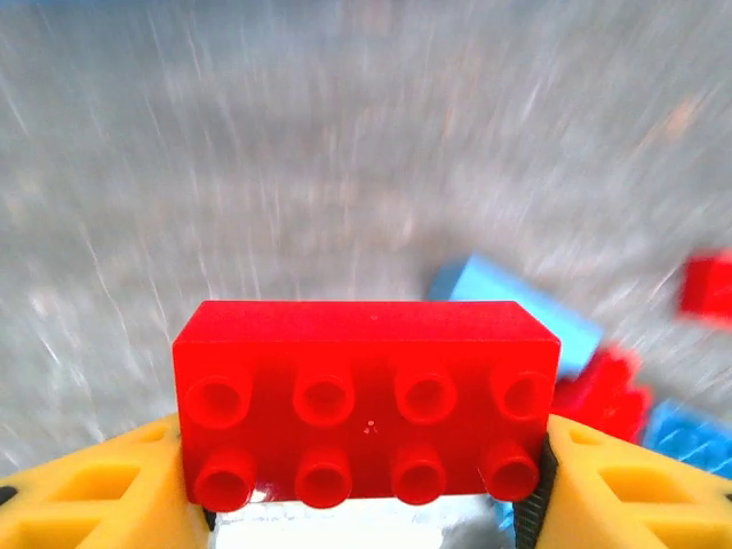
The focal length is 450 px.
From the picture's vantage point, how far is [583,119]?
0.721 feet

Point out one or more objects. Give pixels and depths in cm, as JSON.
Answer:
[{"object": "red eight-stud brick", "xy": [366, 383], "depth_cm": 6.3}]

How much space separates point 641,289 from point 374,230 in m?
0.136

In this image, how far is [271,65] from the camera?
0.644 ft

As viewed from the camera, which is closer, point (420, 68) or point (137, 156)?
point (137, 156)

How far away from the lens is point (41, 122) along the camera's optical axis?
0.180 metres

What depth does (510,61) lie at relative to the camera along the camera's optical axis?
215mm

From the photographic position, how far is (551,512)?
0.060 meters

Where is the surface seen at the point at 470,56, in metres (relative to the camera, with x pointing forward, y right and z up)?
(0.212, 0.052, 0.104)

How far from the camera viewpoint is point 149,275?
7.23 inches

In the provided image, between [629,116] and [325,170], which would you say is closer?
[325,170]

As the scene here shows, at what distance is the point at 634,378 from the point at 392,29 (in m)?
0.202

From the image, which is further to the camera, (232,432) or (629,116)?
(629,116)

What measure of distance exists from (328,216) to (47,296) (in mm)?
117

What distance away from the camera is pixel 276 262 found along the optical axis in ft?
0.631

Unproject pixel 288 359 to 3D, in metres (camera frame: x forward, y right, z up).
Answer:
(0.061, -0.010, -0.011)

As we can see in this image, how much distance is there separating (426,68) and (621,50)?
0.105 m

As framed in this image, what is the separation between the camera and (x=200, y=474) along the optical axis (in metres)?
0.062
